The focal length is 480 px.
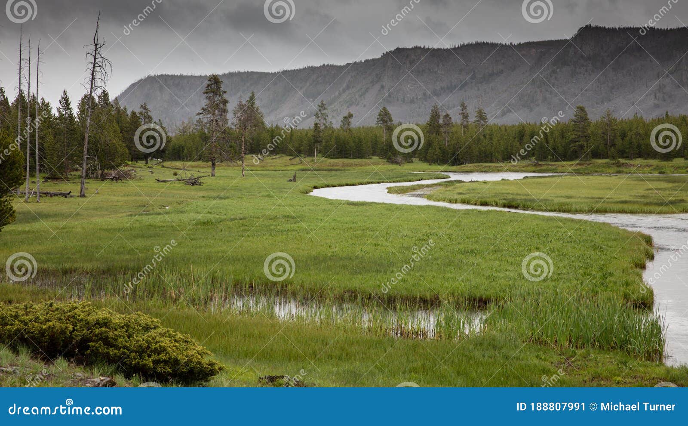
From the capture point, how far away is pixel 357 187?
3083 inches

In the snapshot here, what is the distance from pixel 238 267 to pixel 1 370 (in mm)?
13885

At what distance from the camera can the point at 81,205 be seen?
41.8 m

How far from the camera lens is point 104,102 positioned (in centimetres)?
5528

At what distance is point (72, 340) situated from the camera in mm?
8773

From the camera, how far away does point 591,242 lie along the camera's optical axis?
92.0 ft

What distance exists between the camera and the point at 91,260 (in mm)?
21828

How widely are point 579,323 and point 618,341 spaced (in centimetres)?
108

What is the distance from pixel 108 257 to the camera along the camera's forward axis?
22.5 metres

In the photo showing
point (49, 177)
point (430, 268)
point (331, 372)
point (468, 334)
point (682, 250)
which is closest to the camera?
point (331, 372)

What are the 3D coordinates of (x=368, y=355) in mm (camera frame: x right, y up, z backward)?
(570, -3346, -11297)

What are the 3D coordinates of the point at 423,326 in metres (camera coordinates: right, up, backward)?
(2.33, -3.33, -14.08)

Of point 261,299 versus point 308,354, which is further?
point 261,299

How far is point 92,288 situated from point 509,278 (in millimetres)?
16282

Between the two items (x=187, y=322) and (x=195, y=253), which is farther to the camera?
(x=195, y=253)

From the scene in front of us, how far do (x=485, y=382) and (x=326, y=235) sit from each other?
69.1ft

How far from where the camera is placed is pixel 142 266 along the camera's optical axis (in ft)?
69.4

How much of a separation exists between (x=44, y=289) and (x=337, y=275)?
10826 millimetres

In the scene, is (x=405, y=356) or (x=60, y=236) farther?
(x=60, y=236)

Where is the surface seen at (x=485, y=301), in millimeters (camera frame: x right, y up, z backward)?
(5106, -3184, -17344)

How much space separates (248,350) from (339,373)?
272 cm

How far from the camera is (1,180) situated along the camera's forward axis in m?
21.8

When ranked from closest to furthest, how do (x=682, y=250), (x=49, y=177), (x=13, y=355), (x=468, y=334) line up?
(x=13, y=355), (x=468, y=334), (x=682, y=250), (x=49, y=177)
